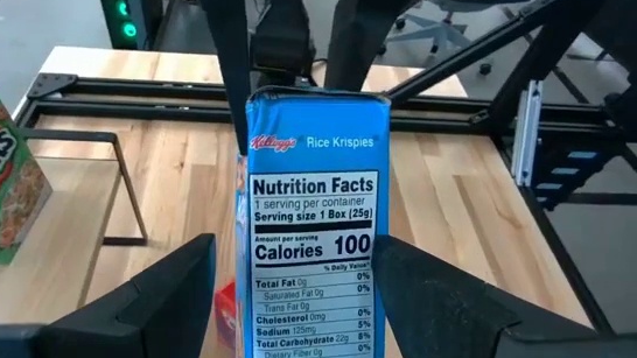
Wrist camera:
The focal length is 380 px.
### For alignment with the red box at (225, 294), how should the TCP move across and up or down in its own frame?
Left: 4.3 cm, down: 12.8 cm

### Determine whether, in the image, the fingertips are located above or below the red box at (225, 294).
Above

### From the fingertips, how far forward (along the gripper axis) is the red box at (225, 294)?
15.6 cm

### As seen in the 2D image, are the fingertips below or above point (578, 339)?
Above

